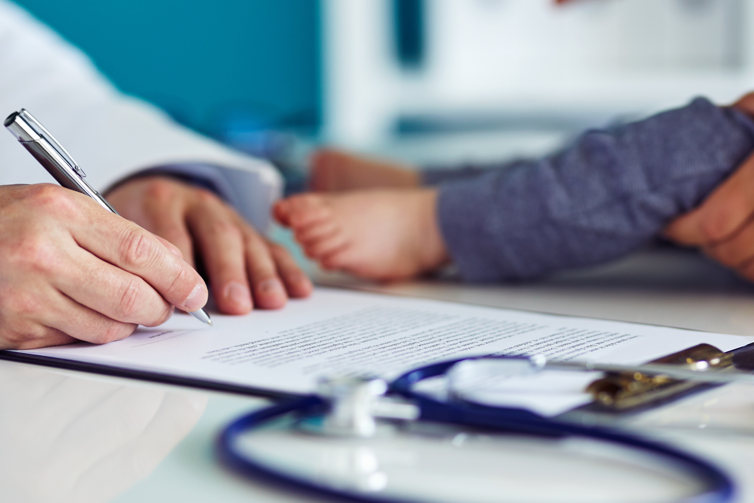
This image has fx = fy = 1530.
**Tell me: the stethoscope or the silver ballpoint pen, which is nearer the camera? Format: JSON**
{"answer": "stethoscope"}

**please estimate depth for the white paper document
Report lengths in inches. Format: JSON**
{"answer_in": 27.6}

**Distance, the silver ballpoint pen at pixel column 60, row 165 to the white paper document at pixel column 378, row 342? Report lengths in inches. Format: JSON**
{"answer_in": 6.7}

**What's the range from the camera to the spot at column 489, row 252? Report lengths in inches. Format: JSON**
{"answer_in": 36.4}

